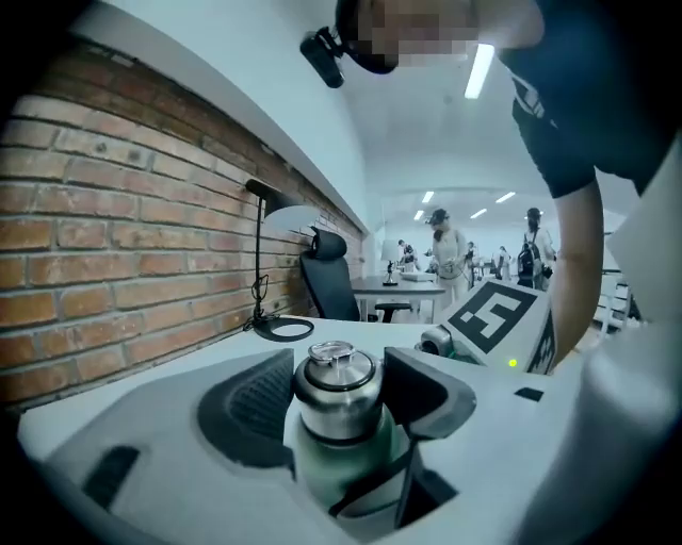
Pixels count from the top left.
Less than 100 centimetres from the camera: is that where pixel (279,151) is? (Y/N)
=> Y
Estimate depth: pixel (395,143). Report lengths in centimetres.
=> 234.6 centimetres
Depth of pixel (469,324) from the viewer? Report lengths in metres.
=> 0.104 metres
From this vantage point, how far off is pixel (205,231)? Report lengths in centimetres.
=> 35.8 centimetres
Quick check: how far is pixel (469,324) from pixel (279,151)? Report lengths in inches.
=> 31.4 inches
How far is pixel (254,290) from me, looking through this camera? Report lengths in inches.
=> 20.7 inches
